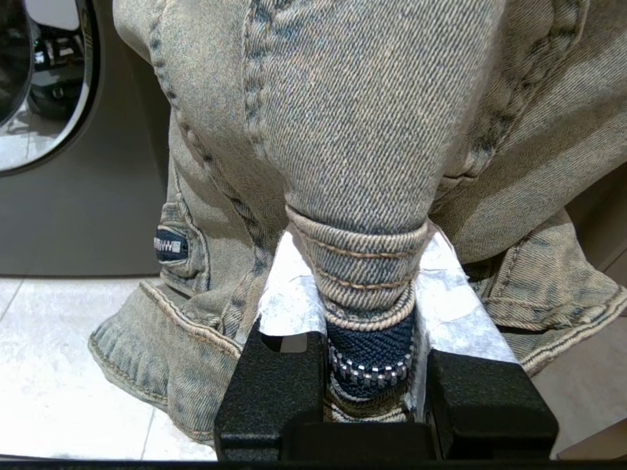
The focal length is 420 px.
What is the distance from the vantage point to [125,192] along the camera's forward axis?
27.50 inches

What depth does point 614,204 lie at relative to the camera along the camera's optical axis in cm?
70.8

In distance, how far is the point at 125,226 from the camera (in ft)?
2.499

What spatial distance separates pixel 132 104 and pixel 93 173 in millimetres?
150

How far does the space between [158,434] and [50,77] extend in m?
0.559

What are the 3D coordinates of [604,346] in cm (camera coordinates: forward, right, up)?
(86.1, 60.5, -23.3)

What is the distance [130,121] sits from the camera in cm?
60.1

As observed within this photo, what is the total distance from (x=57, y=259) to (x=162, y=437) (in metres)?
0.396

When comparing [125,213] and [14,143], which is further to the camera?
[125,213]

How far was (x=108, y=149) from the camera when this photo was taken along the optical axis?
2.072ft

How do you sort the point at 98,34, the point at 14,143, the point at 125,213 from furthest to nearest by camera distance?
the point at 125,213, the point at 14,143, the point at 98,34

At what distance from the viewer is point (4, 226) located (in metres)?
0.743

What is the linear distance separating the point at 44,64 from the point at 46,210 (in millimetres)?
280

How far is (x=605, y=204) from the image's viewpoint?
72.2cm

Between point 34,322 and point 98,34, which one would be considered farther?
point 34,322

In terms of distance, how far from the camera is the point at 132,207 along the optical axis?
0.726 m

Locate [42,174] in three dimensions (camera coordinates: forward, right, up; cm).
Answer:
(65.5, -41.8, 9.3)

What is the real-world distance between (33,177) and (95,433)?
0.424 metres

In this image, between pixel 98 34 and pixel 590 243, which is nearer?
pixel 98 34

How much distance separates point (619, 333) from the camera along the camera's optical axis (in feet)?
2.891

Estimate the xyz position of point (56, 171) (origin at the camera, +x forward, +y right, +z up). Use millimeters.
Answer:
(652, -395, 98)

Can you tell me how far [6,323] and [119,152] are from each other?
1.462 feet

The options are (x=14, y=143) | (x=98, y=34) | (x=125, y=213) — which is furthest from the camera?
(x=125, y=213)
